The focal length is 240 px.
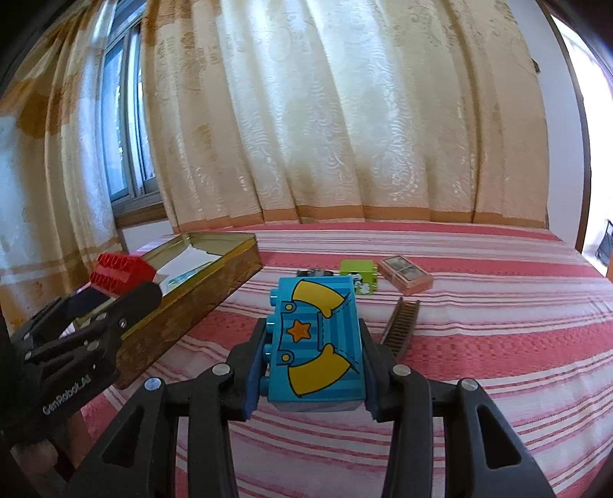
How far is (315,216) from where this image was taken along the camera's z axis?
544mm

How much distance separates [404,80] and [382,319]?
45.1 centimetres

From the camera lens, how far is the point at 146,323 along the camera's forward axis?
0.606ft

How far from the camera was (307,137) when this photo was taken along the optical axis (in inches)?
17.93

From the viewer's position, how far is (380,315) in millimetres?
229

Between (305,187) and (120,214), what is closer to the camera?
(305,187)

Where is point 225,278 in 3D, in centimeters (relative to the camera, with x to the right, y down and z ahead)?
(-10.8, 1.9, 28.9)

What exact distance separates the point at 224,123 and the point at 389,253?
468 millimetres

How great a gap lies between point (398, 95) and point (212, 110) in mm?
422

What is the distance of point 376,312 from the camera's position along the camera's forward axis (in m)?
0.235

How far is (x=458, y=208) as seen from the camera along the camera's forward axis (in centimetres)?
44.3

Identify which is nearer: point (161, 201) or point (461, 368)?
point (461, 368)

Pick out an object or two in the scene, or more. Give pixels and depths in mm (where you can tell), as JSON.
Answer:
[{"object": "bench", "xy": [478, 306], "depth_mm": 210}, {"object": "blue brick", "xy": [316, 345], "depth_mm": 93}, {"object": "clear pinkish case", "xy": [407, 276]}, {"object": "brown ridged strip", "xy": [400, 326], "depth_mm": 192}]

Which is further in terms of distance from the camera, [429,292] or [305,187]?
[305,187]

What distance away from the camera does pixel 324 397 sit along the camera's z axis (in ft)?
0.254

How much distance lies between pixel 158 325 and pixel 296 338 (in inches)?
7.23

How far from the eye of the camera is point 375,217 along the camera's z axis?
51.7 cm

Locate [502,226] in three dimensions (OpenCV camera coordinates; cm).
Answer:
(44.7, -8.6, 40.6)
